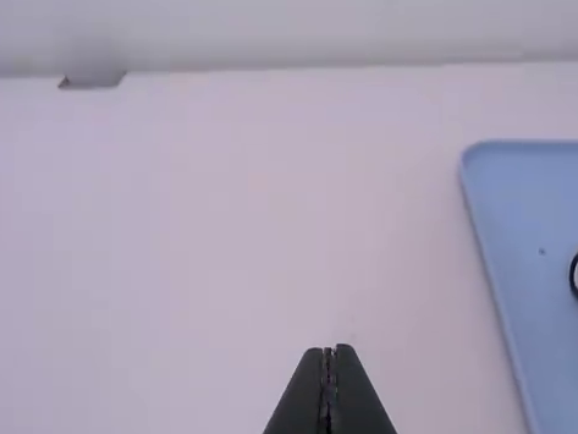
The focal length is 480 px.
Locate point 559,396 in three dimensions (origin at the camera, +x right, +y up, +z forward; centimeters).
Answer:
(13.9, -9.3, 23.8)

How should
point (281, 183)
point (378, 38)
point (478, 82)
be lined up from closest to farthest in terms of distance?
point (281, 183) → point (478, 82) → point (378, 38)

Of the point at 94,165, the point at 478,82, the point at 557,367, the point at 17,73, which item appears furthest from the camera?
the point at 17,73

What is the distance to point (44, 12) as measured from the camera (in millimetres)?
527

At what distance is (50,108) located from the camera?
1.625 feet

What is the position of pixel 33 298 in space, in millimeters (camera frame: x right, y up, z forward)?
(-161, -51, 317)

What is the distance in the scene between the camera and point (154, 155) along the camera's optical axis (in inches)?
16.65

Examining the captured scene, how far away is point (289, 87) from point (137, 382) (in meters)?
0.329

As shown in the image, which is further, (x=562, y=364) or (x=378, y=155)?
(x=378, y=155)

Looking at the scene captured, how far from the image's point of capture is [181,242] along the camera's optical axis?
1.129 ft

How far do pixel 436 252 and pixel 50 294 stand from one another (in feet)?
0.829

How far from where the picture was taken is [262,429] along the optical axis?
0.244m

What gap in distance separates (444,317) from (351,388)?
225mm

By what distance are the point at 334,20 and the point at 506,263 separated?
0.338 meters

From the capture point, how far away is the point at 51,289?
1.055ft

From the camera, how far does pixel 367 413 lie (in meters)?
0.066

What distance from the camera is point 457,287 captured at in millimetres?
296

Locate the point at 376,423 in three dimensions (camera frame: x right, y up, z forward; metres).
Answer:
(0.012, -0.027, 0.064)

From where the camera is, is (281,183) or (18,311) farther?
(281,183)

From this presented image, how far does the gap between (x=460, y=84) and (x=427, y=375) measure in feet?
1.084

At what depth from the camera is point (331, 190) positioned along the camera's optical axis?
1.223ft

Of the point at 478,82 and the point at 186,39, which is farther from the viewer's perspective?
the point at 186,39

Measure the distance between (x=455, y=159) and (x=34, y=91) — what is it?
44.0 centimetres
